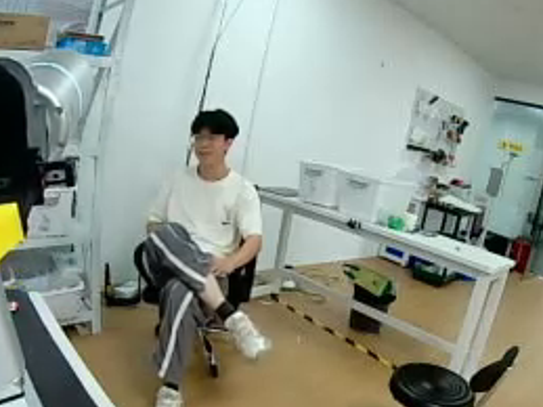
[request] Estimate depth: point 380,334. Answer in m.
[reply] 2.73 m
[request] I'd like the distance from the camera to point 164,40. Answer in m.
[reply] 2.59 m
[request] what depth is point 267,248 at
Answer in m.
[reply] 3.46 m
